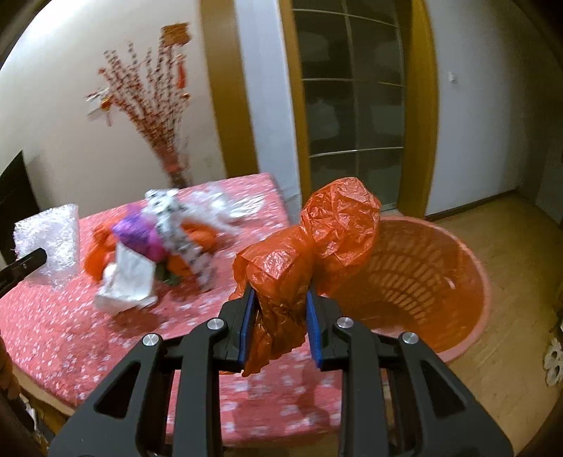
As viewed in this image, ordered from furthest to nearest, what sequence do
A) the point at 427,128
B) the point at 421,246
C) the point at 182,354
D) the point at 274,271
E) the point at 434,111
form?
the point at 427,128 > the point at 434,111 > the point at 421,246 > the point at 274,271 > the point at 182,354

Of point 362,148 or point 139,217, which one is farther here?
point 362,148

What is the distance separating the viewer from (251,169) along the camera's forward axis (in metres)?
1.027

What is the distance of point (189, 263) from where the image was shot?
0.240m

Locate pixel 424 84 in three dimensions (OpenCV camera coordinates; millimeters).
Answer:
(963, -963, 962)

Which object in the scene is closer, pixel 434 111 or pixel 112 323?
pixel 112 323

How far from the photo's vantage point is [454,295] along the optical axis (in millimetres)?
273

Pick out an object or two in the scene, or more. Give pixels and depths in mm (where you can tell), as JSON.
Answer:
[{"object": "crinkled orange plastic bag", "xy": [310, 246], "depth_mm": 113}, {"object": "red flowered tablecloth", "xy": [63, 330]}, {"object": "round orange slatted plastic basket", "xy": [468, 278]}]

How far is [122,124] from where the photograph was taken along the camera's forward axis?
2.509 feet

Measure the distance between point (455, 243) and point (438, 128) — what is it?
1.326 meters

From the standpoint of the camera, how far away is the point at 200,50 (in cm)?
66.1

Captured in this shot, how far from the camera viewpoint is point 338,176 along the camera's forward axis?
1.484 metres

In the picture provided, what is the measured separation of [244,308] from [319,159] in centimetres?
142.1

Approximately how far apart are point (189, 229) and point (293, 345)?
0.791ft

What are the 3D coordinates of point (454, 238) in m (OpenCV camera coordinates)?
(0.299, 0.017, 0.286)

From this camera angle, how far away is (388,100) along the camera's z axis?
1.220 m

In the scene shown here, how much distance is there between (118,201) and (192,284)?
107.7 cm

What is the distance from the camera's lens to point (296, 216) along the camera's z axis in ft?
4.054
